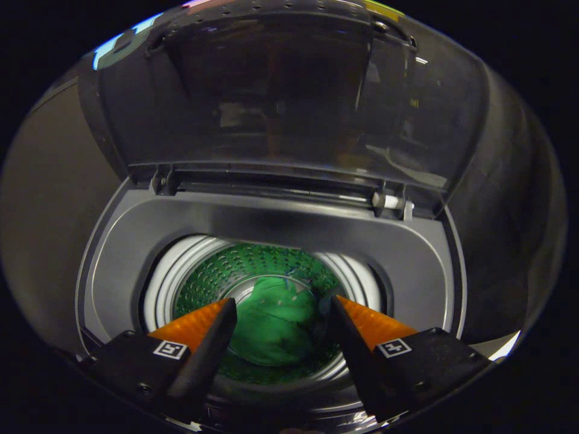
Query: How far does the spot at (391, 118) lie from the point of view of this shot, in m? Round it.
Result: 0.14 m
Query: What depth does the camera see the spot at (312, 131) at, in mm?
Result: 171 mm
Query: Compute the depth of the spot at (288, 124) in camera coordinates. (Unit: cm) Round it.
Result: 17 cm
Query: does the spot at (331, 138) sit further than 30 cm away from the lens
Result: no
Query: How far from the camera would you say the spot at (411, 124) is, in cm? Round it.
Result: 14 cm
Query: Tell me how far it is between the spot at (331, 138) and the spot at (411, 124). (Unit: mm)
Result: 88 mm
